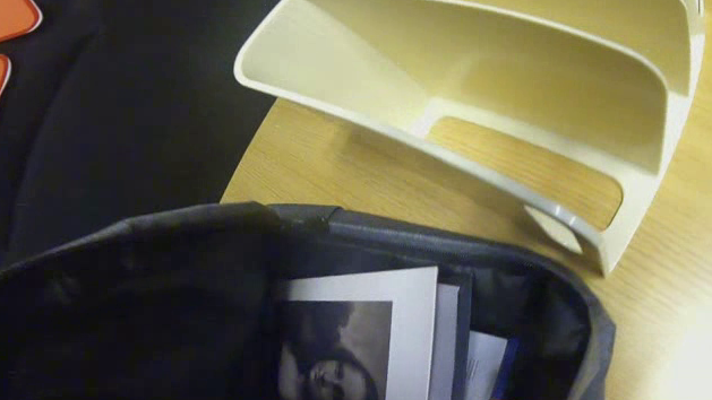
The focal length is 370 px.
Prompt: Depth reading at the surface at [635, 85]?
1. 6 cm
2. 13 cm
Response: 2. 13 cm

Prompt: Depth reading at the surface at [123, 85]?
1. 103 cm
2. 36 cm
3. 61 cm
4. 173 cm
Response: 2. 36 cm

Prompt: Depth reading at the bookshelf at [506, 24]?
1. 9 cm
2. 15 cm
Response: 2. 15 cm

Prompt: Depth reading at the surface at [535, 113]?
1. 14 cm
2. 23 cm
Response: 2. 23 cm

